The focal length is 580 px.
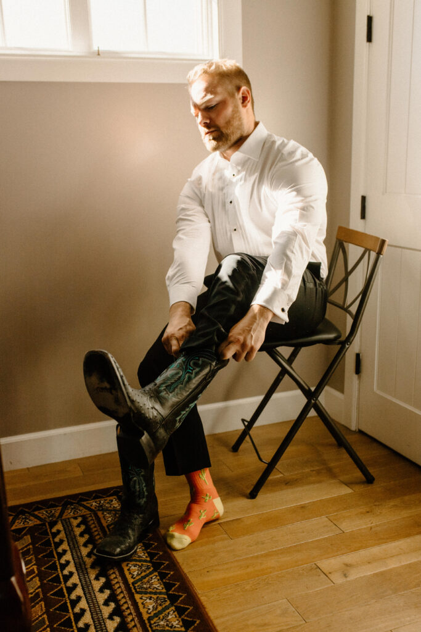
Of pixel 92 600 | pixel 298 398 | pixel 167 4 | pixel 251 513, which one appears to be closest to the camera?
pixel 92 600

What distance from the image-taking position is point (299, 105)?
2.48 metres

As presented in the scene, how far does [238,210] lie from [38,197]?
0.78 m

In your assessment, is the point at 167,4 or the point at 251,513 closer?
the point at 251,513

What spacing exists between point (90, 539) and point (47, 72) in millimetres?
1623

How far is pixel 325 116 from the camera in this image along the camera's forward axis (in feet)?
8.31

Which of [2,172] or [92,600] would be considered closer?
[92,600]

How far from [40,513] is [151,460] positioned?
2.42 ft

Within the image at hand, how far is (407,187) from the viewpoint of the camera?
2146mm

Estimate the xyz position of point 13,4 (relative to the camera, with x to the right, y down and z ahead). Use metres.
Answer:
(-0.72, -1.14, 2.14)

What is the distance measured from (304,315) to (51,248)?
3.39ft

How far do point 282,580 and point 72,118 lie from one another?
1733mm

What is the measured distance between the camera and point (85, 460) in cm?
240

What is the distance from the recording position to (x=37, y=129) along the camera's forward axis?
2.16 meters

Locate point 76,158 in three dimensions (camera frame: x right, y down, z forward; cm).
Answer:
(-51, -60, 223)

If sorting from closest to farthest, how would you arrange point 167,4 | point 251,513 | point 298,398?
point 251,513 → point 167,4 → point 298,398

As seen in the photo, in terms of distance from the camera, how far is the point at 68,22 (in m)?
2.18

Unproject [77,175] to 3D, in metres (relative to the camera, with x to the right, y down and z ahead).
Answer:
(-0.51, -0.54, 2.25)

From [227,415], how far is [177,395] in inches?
46.1

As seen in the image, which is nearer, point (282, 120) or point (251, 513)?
point (251, 513)

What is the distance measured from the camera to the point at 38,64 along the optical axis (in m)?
2.11

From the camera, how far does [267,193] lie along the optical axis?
1.96 metres

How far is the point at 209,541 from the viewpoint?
5.88 ft
